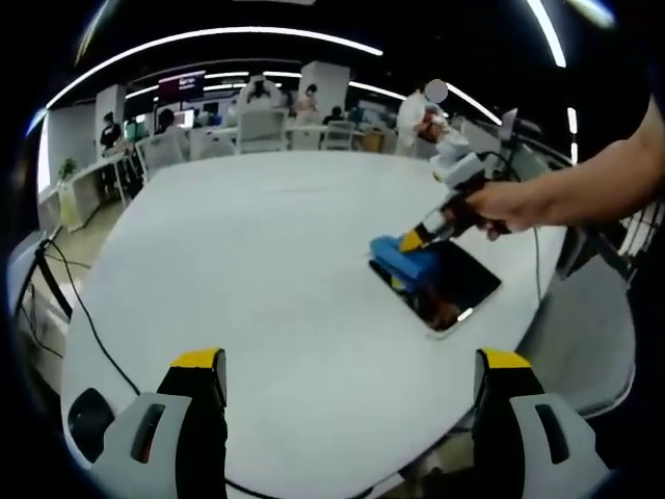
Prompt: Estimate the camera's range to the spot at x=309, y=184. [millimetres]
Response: 635 millimetres.

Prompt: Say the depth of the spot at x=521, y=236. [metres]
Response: 0.591 metres.

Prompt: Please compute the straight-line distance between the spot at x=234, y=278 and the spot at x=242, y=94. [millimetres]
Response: 2338 millimetres.

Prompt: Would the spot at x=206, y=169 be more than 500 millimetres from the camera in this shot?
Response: Yes.

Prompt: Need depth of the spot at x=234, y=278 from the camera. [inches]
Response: 11.2 inches.

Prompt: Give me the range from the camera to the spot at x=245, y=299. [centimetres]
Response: 25.7 centimetres.

